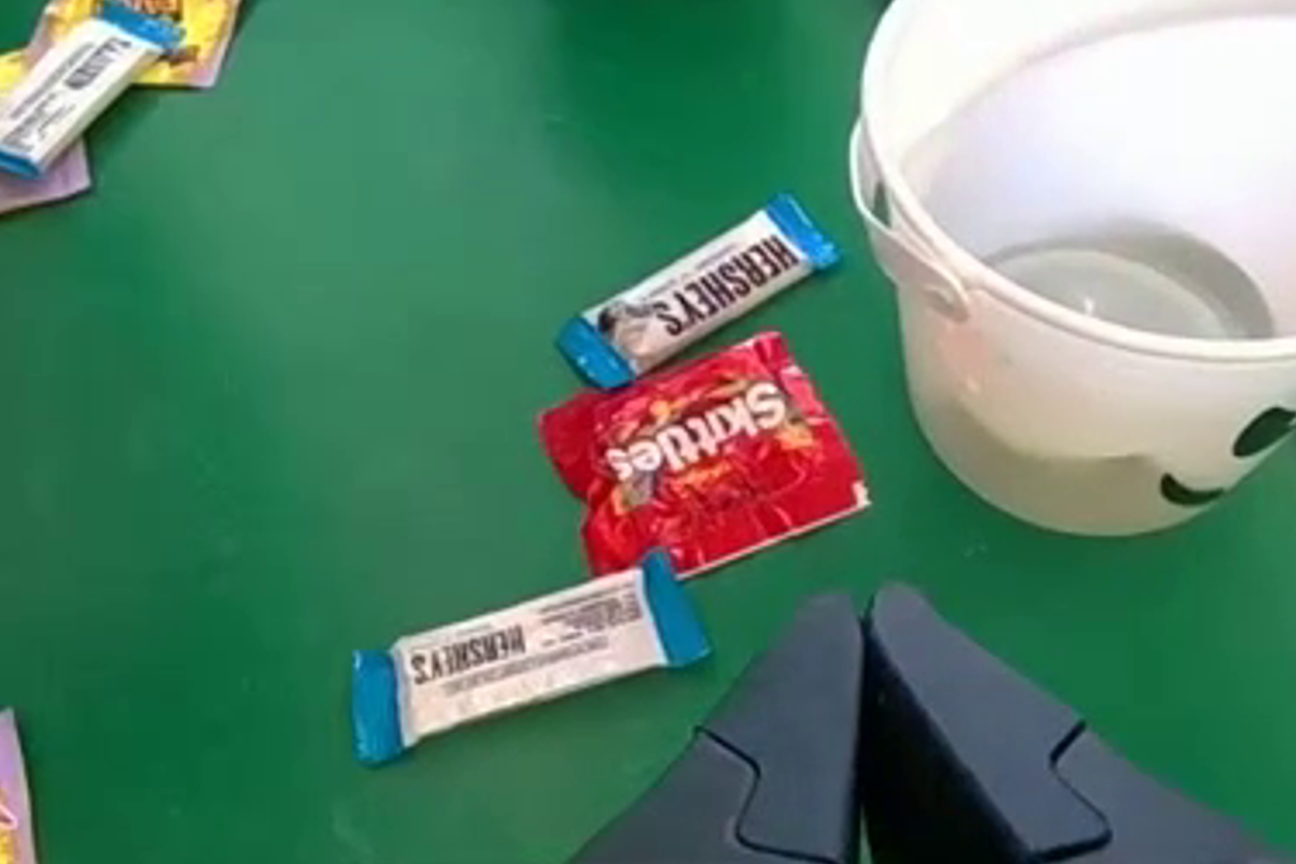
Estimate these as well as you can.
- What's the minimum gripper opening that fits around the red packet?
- 7.9 cm
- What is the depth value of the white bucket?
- 35.2 cm
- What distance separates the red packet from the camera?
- 33.4 cm
